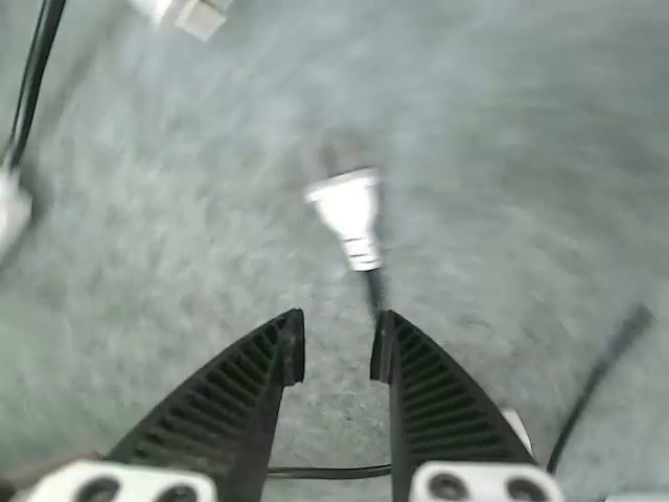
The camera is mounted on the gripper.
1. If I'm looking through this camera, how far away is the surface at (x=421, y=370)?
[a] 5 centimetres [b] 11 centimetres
b
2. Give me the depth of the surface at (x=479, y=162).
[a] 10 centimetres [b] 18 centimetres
b
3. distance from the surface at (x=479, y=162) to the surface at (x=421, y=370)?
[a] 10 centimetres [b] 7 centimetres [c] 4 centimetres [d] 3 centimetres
a
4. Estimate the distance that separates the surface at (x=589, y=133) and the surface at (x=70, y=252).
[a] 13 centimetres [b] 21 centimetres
b
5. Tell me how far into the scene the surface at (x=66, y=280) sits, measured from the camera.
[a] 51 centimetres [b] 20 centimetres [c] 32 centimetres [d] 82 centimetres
b
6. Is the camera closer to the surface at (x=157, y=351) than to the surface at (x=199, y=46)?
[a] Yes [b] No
b
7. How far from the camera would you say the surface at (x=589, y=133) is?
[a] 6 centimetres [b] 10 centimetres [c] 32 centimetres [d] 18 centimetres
d
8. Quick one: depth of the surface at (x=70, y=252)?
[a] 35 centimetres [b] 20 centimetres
b
